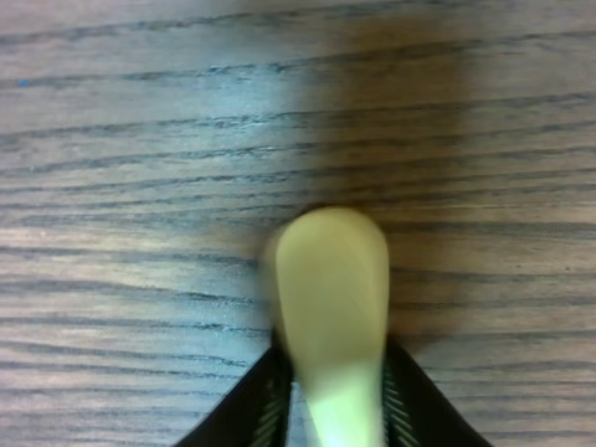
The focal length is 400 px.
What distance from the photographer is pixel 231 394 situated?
7.0 cm

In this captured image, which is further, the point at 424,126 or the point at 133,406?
the point at 133,406

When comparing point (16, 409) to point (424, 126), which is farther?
point (16, 409)

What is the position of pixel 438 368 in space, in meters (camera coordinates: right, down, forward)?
(0.034, 0.035, 0.094)

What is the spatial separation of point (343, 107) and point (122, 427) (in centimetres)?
9.8

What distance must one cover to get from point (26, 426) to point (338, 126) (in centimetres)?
11.0

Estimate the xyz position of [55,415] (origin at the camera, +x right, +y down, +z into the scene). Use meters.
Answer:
(-0.061, 0.049, 0.107)

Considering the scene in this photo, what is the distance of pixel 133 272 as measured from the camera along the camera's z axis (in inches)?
3.51

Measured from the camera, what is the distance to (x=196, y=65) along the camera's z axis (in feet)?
0.236

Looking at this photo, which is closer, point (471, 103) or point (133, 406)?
point (471, 103)

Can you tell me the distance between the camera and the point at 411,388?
69 millimetres

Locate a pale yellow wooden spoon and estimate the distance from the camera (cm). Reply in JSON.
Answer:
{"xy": [332, 286], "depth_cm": 8.2}

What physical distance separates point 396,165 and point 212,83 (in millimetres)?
37

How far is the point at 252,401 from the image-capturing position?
0.219ft

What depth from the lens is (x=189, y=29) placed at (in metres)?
0.070

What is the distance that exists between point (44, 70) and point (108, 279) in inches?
1.68

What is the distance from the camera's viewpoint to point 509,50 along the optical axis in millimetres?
67

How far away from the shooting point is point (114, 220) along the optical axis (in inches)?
3.33
